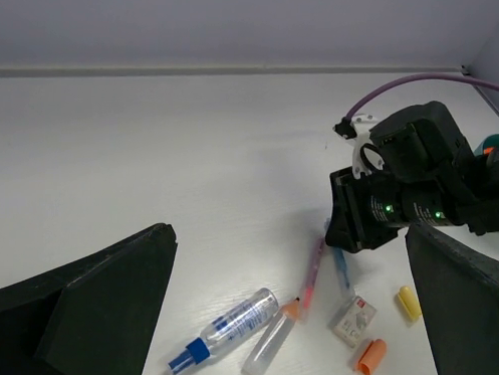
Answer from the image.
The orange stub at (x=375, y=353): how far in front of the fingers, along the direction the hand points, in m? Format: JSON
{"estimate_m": 0.051}

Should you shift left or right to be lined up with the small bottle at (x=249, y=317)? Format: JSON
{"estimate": "left"}

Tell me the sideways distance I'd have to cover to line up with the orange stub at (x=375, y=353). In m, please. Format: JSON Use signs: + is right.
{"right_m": 0.085}

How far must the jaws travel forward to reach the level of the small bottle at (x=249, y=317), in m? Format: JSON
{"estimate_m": 0.079}

